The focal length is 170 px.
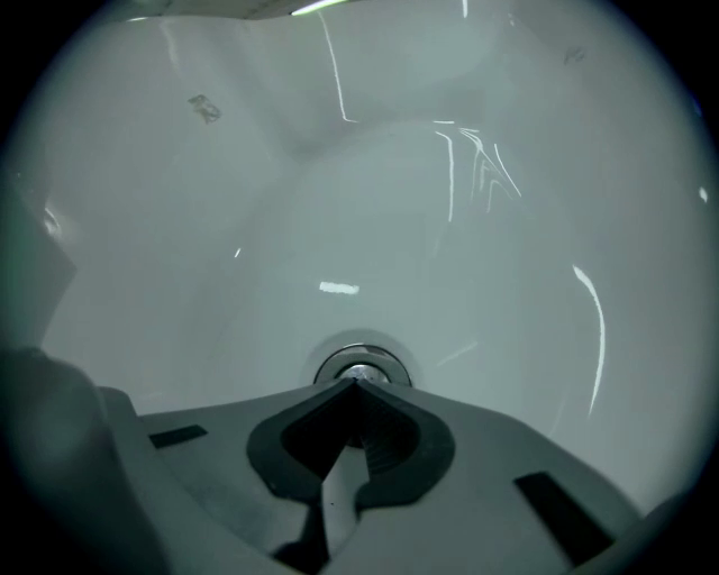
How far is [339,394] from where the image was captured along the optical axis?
88 millimetres

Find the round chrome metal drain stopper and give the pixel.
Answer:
[362, 366]

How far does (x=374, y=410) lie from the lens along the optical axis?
84mm

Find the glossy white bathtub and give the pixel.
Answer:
[449,248]

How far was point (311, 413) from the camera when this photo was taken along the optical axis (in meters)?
0.064

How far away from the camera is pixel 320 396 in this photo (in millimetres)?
80
